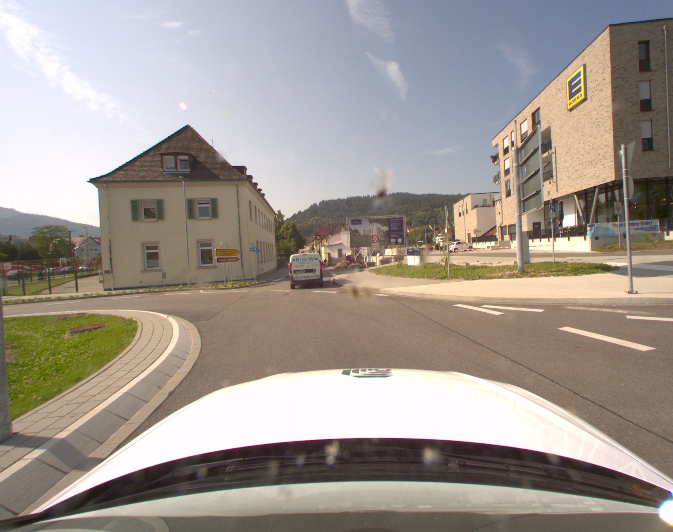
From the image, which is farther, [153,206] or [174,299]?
[153,206]

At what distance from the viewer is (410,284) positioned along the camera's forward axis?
12386mm

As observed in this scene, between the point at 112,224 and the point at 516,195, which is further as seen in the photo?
the point at 112,224

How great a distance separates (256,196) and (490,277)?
26.2 m

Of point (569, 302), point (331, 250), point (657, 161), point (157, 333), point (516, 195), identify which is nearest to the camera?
point (157, 333)

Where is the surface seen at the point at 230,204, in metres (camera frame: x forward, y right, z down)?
(26.75, -8.95, -5.19)

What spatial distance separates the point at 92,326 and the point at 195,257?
1964 centimetres

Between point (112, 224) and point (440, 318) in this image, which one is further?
point (112, 224)

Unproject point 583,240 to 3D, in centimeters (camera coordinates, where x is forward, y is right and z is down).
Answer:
(2190, 1914, -197)

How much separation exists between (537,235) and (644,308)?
26.5 metres

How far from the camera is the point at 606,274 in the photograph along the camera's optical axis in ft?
34.5

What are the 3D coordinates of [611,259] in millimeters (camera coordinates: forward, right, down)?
(13563, 13276, -277)

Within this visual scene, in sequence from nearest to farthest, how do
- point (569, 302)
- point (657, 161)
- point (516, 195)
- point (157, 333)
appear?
point (157, 333) → point (569, 302) → point (516, 195) → point (657, 161)

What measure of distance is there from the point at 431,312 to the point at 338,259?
5448cm

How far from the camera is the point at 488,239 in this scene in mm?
41615

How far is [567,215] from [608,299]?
105 ft

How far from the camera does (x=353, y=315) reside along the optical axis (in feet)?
25.0

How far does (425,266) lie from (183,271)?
65.7 ft

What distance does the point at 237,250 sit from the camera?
21653 mm

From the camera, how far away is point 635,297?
6.72m

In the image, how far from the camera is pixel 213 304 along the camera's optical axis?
36.5ft

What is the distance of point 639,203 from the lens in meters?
23.7

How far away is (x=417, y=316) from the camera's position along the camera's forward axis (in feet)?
23.4
